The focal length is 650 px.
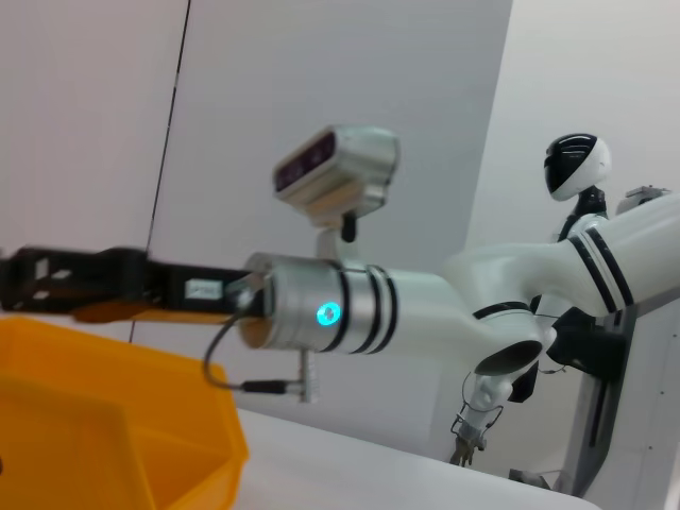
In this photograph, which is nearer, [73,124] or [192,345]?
[73,124]

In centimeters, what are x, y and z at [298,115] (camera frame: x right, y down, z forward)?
(-4.4, -18.2, 82.5)

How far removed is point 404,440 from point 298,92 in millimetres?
456

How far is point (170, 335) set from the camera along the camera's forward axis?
854mm

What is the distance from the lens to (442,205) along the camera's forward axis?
0.791m

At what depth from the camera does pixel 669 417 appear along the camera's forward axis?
184.0cm

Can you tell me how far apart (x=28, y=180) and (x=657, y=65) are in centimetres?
247.3

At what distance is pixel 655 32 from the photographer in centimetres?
245.7

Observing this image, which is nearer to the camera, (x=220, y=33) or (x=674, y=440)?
(x=220, y=33)

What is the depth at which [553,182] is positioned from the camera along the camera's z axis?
204.4cm

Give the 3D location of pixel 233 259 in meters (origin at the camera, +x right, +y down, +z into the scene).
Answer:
(-0.130, 0.002, 0.840)

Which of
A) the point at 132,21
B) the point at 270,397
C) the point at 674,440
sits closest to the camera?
the point at 132,21

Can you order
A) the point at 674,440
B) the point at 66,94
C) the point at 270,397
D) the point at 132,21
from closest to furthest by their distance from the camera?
the point at 66,94, the point at 132,21, the point at 270,397, the point at 674,440

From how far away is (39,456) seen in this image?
0.374 metres

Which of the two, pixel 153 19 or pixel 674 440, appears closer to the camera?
pixel 153 19

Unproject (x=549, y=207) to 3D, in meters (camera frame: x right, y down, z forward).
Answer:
(0.848, -0.198, 2.547)

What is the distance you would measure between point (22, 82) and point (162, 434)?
0.332 m

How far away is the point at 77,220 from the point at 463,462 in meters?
1.653

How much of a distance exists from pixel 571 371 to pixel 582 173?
0.928 meters

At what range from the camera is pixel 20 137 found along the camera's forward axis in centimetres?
58.5

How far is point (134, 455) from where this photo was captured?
1.168 ft

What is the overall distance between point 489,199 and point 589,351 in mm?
871

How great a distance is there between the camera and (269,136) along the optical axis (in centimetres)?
83.2
